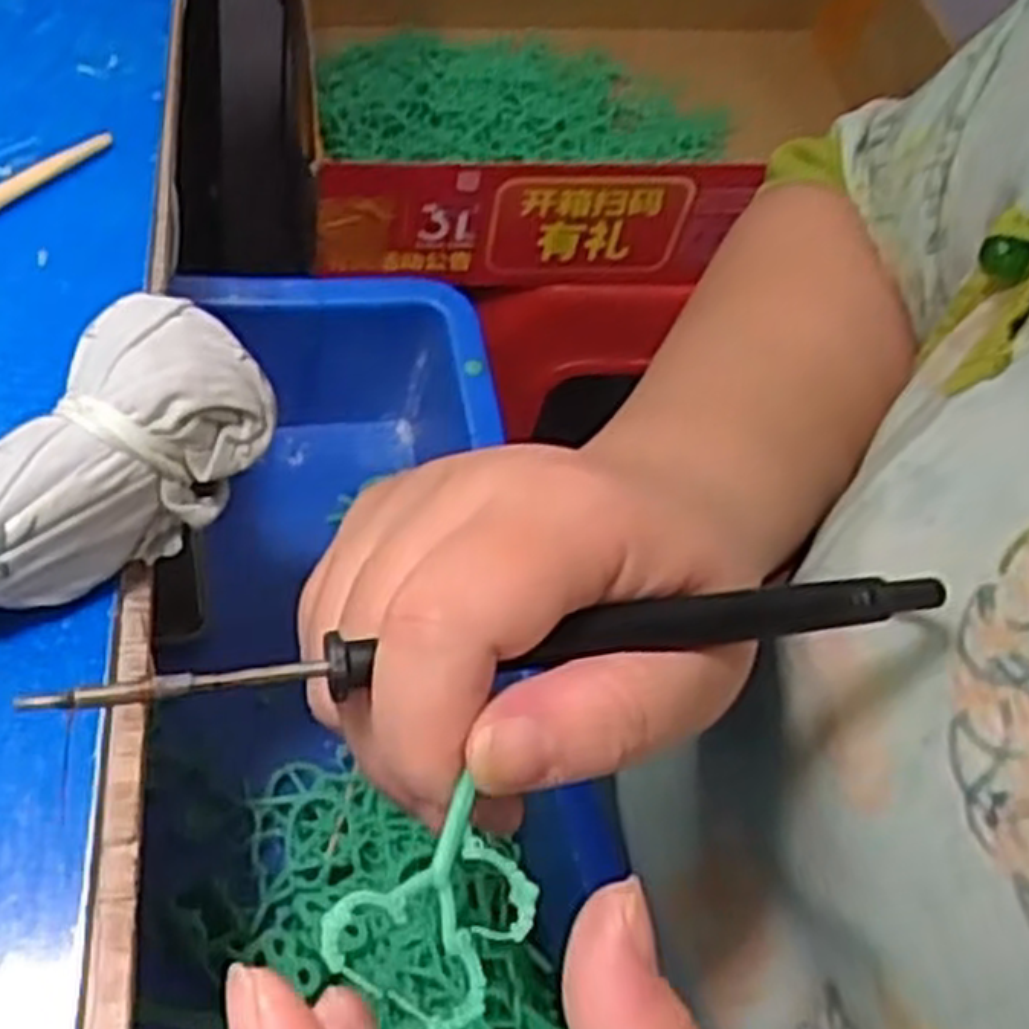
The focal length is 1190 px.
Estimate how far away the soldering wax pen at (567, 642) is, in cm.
20.8
